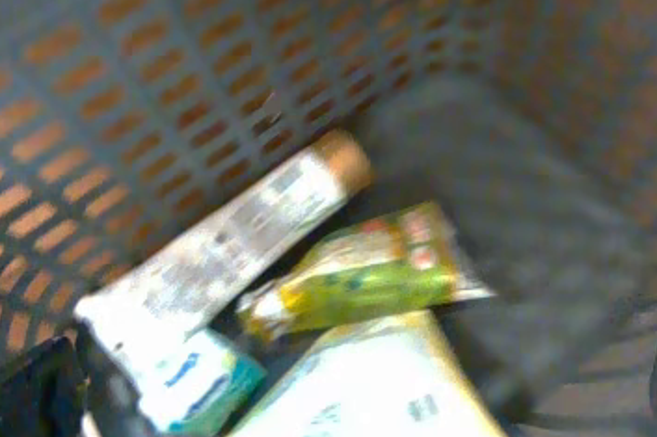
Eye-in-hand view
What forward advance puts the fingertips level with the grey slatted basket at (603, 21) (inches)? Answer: 10.3 in.
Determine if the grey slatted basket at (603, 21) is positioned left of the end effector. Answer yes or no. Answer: No.
